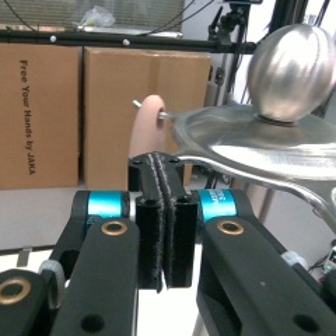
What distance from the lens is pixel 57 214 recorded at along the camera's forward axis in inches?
66.46

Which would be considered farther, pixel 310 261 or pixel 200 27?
pixel 200 27

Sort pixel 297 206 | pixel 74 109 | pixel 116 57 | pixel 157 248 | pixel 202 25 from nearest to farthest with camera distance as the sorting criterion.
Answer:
1. pixel 157 248
2. pixel 116 57
3. pixel 74 109
4. pixel 202 25
5. pixel 297 206

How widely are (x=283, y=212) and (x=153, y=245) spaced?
2.186m

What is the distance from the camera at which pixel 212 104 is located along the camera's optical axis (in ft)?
7.069

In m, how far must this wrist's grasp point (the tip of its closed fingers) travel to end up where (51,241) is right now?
1.548

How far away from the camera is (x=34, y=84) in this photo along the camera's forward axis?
162.3cm

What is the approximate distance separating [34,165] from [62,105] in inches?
16.86

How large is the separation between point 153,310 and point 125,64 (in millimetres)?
1442

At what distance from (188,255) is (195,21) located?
218.2cm

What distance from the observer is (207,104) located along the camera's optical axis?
217.4 cm

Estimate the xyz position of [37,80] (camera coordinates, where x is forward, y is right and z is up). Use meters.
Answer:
(1.619, -0.736, 0.494)

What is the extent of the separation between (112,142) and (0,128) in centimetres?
66.7

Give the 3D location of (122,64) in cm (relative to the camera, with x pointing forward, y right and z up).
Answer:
(167.0, -25.6, 57.2)

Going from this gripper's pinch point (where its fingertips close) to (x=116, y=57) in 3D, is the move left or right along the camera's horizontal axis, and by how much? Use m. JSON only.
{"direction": "left", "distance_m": 0.274}

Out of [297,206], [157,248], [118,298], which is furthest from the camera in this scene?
[297,206]

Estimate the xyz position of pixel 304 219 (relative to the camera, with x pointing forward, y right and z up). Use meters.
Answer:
(2.075, 0.850, -0.324)

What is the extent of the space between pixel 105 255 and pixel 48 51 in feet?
5.805

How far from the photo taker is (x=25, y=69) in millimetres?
1571

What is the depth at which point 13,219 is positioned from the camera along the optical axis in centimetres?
159.7

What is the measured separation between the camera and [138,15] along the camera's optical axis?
7.933 ft

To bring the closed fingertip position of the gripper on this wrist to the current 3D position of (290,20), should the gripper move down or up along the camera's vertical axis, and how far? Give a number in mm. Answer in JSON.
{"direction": "up", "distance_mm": 536}

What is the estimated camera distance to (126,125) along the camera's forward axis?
1.839 metres

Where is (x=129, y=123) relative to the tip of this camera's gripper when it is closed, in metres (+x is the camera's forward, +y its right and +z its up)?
(1.729, -0.231, 0.275)

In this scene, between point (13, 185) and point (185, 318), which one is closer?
point (185, 318)

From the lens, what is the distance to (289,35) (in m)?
0.120

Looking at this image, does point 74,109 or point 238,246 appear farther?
point 74,109
